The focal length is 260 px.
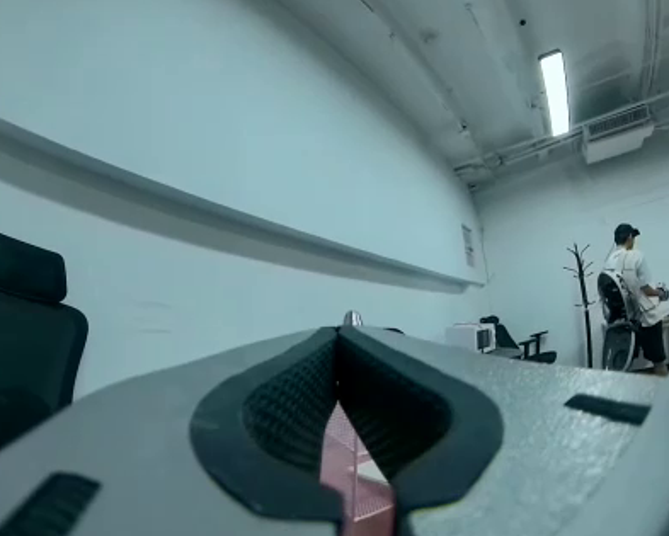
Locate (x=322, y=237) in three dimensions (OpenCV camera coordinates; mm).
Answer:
(-64, -164, 1383)

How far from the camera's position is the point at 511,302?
359.8 cm

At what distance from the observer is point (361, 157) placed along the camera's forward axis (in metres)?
1.740

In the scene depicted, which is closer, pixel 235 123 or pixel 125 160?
pixel 125 160

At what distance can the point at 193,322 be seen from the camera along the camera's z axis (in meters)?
0.998

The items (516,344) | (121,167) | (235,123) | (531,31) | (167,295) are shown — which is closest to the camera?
(121,167)

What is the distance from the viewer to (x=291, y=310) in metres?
1.360

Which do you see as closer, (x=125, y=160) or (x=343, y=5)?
(x=125, y=160)

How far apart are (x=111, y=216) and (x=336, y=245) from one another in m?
1.129

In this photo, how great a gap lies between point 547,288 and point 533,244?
0.697 m

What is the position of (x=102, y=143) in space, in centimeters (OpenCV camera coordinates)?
(-81.4, -38.0, 63.4)

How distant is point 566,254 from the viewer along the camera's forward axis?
10.123ft

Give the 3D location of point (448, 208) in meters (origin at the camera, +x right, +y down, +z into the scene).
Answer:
(1.426, -0.695, 2.981)

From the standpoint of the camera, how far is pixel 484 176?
361.7 centimetres

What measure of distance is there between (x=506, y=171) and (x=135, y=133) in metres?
4.669

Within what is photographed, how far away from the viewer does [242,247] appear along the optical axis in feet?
3.873

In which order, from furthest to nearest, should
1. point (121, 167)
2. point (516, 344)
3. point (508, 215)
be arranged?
point (508, 215)
point (516, 344)
point (121, 167)

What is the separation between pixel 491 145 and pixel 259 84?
3511 millimetres

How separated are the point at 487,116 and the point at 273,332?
11.157 feet

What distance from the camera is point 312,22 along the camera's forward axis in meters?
1.417

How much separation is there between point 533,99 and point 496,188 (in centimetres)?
188.6

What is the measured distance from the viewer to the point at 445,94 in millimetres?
2160

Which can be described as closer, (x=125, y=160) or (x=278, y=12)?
(x=125, y=160)
